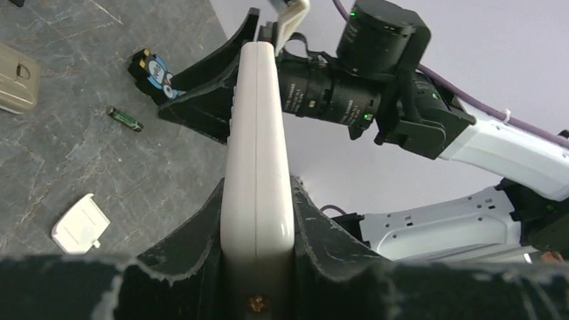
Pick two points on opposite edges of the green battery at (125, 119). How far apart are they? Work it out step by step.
Actual size ≈ 4.3 cm
Edges: (106, 108), (142, 129)
Apparent size = √((142 - 106)² + (129 - 108)²) = 42 px
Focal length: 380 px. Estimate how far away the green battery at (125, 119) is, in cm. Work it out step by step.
Distance from the camera = focal length × actual size / apparent size = 380 × 4.3 / 42 = 38.9 cm
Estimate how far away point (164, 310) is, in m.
0.050
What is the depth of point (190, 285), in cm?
6.2
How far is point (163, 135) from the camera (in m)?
0.453
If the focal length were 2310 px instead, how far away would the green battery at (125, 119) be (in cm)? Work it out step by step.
Distance from the camera = focal length × actual size / apparent size = 2310 × 4.3 / 42 = 236.5 cm
